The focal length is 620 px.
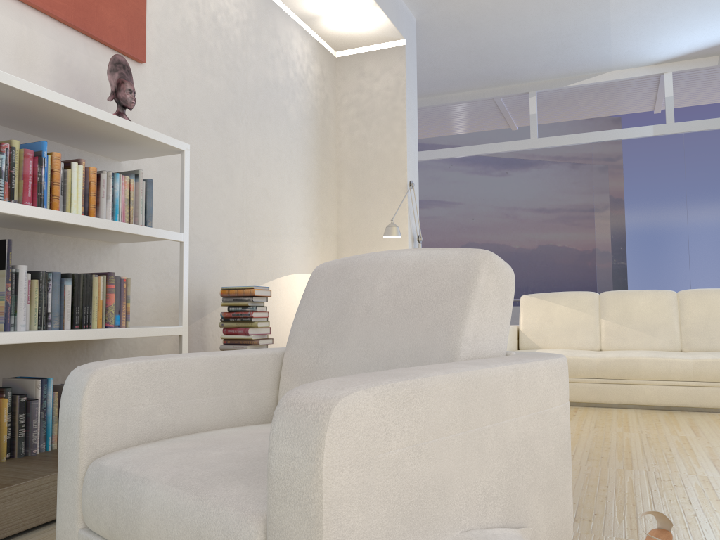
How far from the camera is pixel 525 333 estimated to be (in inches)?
205

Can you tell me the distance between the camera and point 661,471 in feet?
8.74

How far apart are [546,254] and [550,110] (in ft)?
17.5

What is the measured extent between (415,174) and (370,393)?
5.13 m

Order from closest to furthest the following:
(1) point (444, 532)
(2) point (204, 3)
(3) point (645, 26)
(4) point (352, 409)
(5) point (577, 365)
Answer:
(4) point (352, 409) < (1) point (444, 532) < (2) point (204, 3) < (5) point (577, 365) < (3) point (645, 26)

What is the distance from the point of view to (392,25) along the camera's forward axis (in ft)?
18.2

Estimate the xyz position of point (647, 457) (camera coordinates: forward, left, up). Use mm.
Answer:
(2925, -1347, -879)

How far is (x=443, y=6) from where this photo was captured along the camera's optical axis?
5.91 meters

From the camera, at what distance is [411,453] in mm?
1026

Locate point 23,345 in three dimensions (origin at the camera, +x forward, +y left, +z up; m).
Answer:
(2.78, 1.50, -0.34)

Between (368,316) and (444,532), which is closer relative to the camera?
(444,532)

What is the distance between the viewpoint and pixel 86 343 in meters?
3.11

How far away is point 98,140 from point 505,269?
87.0 inches

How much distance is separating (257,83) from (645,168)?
16.1 feet

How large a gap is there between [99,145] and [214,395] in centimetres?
190

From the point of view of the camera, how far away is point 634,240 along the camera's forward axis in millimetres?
7343

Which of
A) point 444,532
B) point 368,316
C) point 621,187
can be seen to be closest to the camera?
point 444,532

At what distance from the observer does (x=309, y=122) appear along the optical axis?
5.50 metres

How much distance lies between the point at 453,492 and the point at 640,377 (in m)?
3.72

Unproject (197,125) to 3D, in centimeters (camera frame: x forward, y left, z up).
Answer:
(401, 104, 93)

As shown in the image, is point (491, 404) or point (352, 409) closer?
point (352, 409)

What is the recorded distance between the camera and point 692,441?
10.8 ft

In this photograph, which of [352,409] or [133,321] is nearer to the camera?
[352,409]
